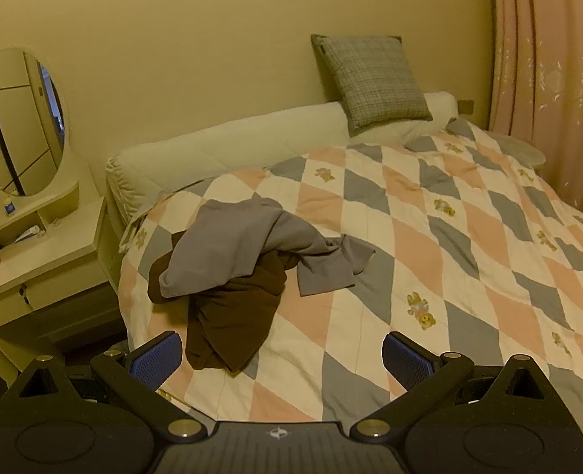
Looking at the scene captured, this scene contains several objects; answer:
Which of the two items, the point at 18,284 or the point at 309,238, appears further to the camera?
the point at 18,284

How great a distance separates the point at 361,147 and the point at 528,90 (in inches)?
48.71

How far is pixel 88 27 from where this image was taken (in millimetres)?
730

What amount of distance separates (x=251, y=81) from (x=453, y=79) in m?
1.118

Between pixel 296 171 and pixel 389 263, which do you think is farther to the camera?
pixel 296 171

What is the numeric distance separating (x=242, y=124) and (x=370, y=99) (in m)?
0.473

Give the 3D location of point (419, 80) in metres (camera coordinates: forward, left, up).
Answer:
(1.348, -0.627, 0.776)

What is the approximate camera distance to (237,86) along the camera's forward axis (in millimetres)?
1062

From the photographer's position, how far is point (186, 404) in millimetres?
487

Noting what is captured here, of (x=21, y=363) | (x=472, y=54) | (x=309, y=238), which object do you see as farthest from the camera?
(x=472, y=54)

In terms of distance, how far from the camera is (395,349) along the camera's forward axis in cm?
11.7

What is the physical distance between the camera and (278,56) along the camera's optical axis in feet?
3.494

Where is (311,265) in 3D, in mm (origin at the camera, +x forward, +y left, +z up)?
(647, -41, -58)

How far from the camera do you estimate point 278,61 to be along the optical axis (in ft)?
3.526

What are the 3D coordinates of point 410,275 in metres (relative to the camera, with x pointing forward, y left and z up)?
(0.638, -0.252, -0.077)

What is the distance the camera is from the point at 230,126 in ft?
3.370

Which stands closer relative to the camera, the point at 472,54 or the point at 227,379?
the point at 227,379

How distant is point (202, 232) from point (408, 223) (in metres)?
0.485

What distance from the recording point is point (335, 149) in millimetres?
1046

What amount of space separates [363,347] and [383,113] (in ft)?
2.945

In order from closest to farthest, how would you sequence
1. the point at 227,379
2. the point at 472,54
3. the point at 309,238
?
the point at 227,379, the point at 309,238, the point at 472,54

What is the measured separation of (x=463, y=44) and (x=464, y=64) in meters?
0.120

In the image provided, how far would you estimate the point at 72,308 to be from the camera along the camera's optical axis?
3.711 ft
